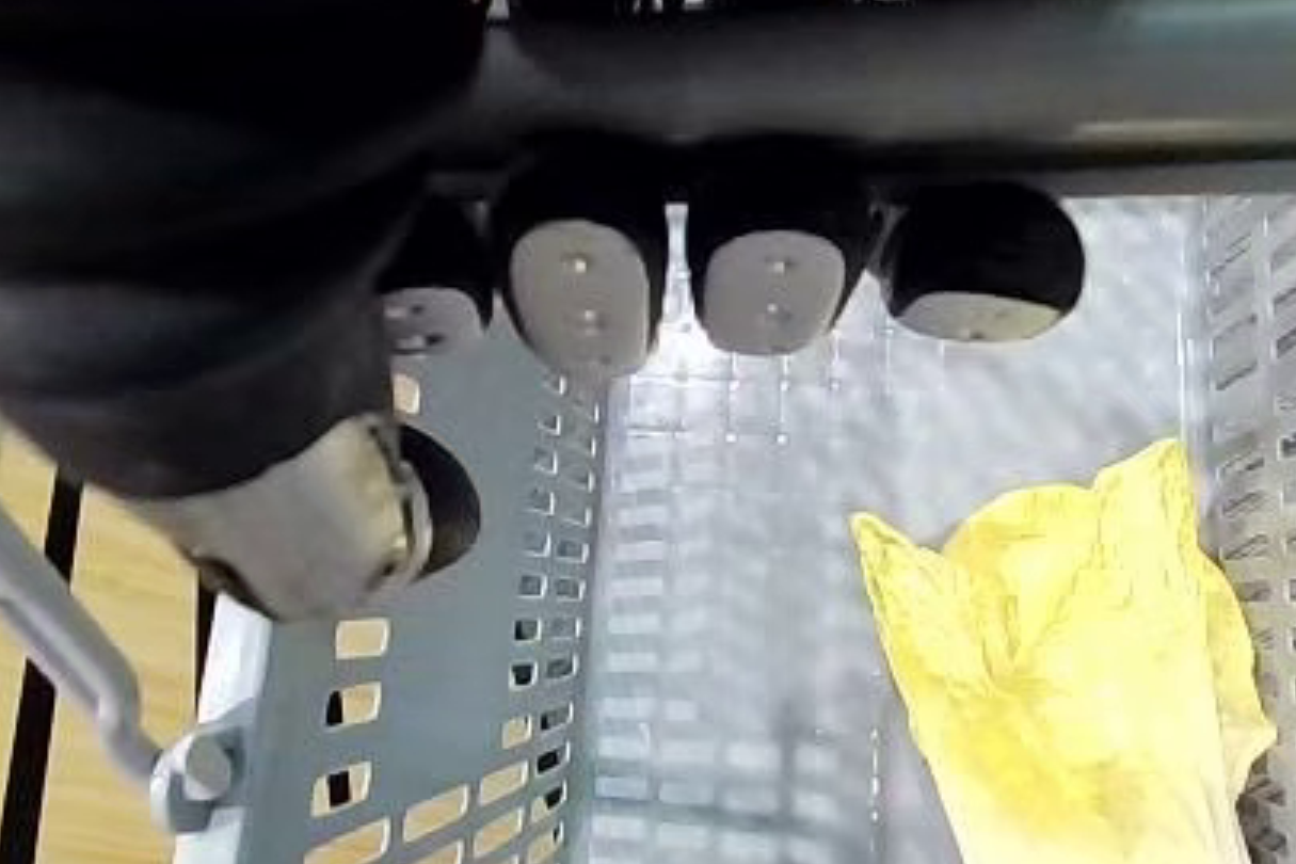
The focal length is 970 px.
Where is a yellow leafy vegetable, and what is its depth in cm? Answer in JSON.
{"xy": [1070, 651], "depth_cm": 26.1}
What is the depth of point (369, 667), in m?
0.22
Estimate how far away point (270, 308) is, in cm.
6.2
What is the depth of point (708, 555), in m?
0.34
